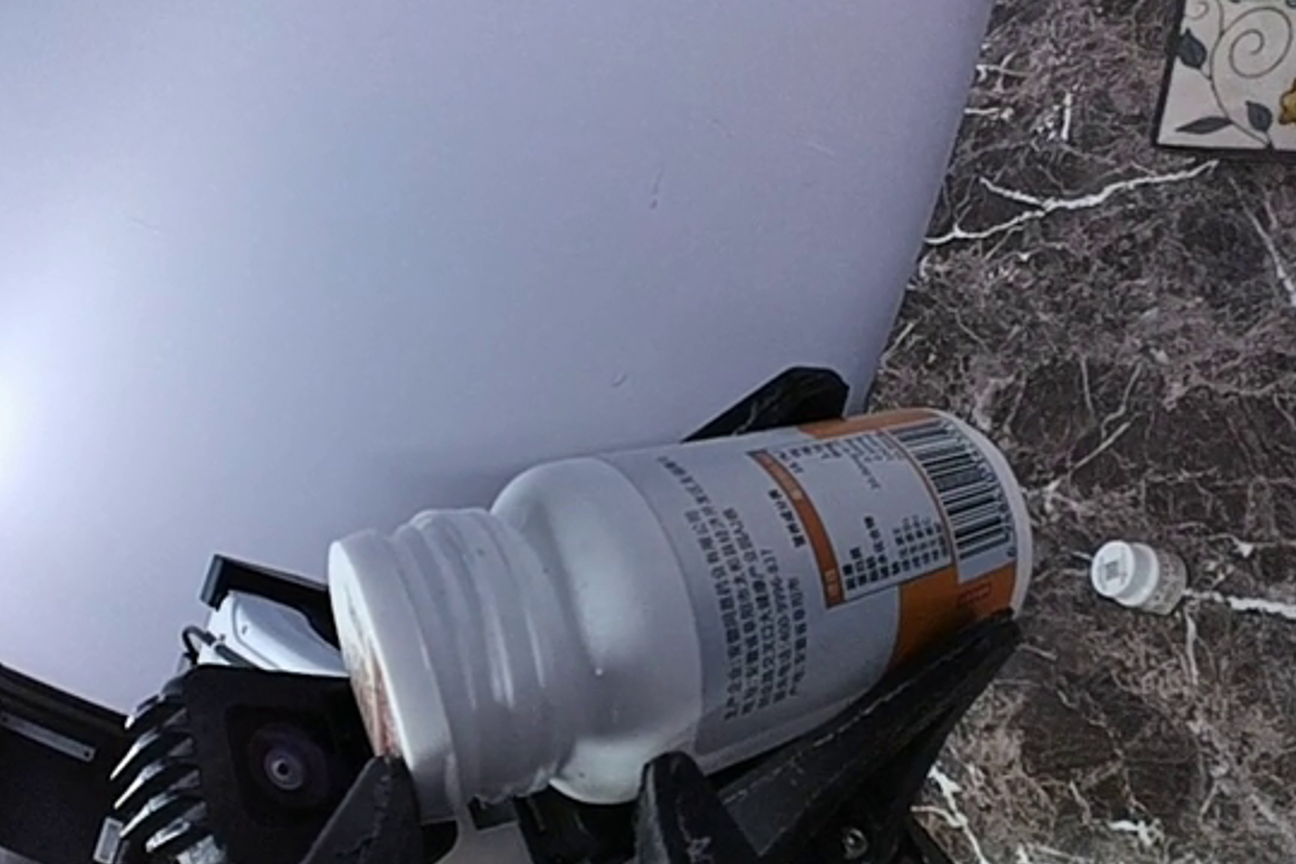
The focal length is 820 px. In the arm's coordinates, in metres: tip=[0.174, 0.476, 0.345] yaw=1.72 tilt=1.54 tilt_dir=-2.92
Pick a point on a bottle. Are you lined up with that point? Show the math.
Bottle: at (687, 598)
Where the gripper would land, going straight down: (533, 790)
Gap right in the picture ≈ 0.026 m
Gap up in the picture ≈ 0.014 m
Picture right, in the arm's axes = (cos(yaw), sin(yaw)) = (cos(1.72), sin(1.72)) = (-0.149, 0.989)
Picture up, in the arm's axes = (-sin(yaw), cos(yaw)) = (-0.989, -0.149)
Move = gap right × picture right + gap up × picture up = 0.026 × (-0.149, 0.989) + 0.014 × (-0.989, -0.149) = (-0.018, 0.024) m
Target = tip + move = (0.174, 0.476) + (-0.018, 0.024) = (0.156, 0.500) m
Distance to move = √((-0.018)² + 0.024²) = 0.030 m
Lined up (within 0.02 m)? 0.030 ≥ 0.02, so no
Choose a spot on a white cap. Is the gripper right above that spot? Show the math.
White cap: at (1124, 570)
Where the gripper would land, going straight down: (533, 790)
Gap right in the picture ≈ -0.012 m, ignoring height (the point only appears right of the landing spot because of the viewpoint)
Gap up in the picture ≈ 0.153 m
Picture right, in the arm's axes = (cos(yaw), sin(yaw)) = (cos(1.72), sin(1.72)) = (-0.149, 0.989)
Picture up, in the arm's axes = (-sin(yaw), cos(yaw)) = (-0.989, -0.149)
Move = gap right × picture right + gap up × picture up = -0.012 × (-0.149, 0.989) + 0.153 × (-0.989, -0.149) = (-0.150, -0.035) m
Target = tip + move = (0.174, 0.476) + (-0.150, -0.035) = (0.024, 0.441) m
Distance to move = √((-0.150)² + (-0.035)²) = 0.154 m
Lined up (within 0.02 m)? 0.154 ≥ 0.02, so no
